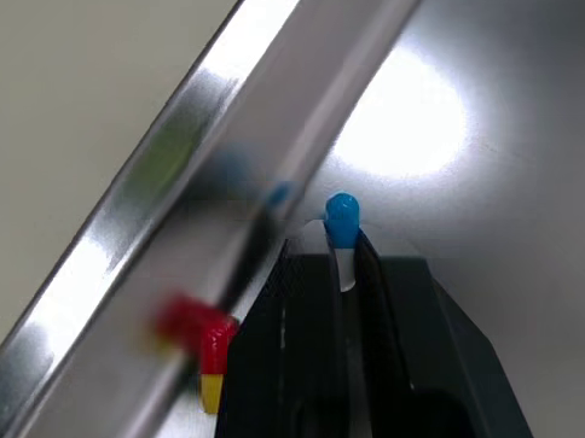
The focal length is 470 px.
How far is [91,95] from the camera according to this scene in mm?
114

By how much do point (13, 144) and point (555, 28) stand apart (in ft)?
0.447

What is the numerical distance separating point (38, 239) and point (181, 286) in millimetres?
39

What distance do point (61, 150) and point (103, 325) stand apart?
4.9cm

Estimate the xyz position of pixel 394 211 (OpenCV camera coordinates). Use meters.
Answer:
(0.024, -0.002, 0.109)

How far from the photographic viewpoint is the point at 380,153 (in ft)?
0.363

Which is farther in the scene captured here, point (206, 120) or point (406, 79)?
point (406, 79)

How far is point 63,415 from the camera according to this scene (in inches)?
3.34

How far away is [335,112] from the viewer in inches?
4.37

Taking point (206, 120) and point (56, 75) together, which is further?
point (56, 75)

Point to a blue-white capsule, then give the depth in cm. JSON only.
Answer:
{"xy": [342, 215], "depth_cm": 10.1}

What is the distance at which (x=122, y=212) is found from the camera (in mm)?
84

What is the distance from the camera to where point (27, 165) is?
11.2cm

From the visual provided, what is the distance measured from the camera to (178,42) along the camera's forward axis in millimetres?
116

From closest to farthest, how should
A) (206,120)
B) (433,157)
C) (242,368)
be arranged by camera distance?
(242,368) < (206,120) < (433,157)

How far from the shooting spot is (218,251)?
102mm

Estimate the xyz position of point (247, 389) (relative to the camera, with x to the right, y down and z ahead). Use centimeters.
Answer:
(-0.6, 2.2, 6.2)

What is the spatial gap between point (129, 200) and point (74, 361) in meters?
0.029
